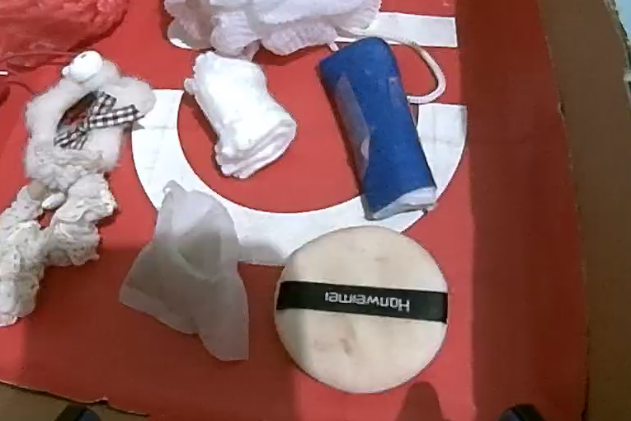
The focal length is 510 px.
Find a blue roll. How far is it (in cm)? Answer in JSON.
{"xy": [379, 126], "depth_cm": 17.0}
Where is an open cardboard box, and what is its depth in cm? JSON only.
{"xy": [617, 158], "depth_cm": 10.9}
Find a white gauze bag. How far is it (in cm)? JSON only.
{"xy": [193, 269], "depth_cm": 15.2}
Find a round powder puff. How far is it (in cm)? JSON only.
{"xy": [360, 305], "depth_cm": 15.2}
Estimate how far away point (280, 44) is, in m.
0.19
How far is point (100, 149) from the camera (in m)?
0.18
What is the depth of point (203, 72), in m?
0.18
